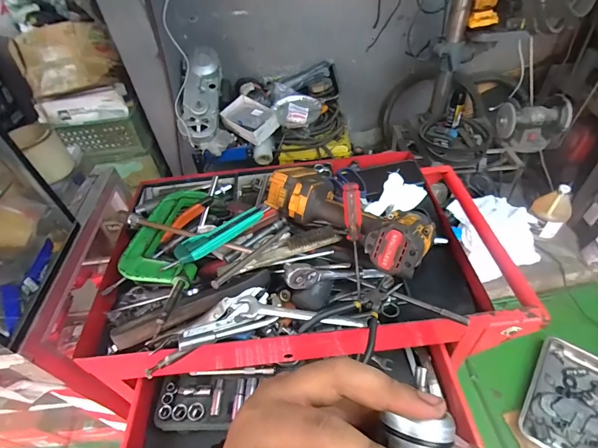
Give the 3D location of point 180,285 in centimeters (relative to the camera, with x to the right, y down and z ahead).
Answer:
(-17.1, 8.9, 49.8)

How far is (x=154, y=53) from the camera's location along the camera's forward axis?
1.276 metres

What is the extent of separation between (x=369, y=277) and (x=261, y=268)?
0.174 meters

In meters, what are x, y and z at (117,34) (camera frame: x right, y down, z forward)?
(-0.646, -0.679, 1.232)

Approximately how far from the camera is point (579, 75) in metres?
1.458

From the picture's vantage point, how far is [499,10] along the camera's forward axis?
49.49 inches

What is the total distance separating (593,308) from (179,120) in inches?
74.50

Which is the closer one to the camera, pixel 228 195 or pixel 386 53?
pixel 228 195

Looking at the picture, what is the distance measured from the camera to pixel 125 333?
47.6cm

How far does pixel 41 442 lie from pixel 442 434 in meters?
0.929

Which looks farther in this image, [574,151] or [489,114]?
[489,114]

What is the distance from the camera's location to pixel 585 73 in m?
1.431

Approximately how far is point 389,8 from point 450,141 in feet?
2.226

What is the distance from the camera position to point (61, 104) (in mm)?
1334

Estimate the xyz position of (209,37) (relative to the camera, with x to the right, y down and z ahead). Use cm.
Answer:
(-41.0, -85.4, 157.6)

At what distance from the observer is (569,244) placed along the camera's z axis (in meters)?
1.647

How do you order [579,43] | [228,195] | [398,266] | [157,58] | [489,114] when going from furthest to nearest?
[489,114], [579,43], [157,58], [228,195], [398,266]

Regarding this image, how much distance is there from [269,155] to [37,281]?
1.089 meters

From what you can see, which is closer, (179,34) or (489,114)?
(179,34)

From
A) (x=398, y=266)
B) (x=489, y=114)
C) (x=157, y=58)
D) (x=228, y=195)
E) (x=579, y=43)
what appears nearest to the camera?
(x=398, y=266)

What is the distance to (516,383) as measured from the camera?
1295 mm

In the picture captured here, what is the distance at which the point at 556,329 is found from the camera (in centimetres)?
147.2

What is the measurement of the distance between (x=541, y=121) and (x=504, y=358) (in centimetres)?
97.4
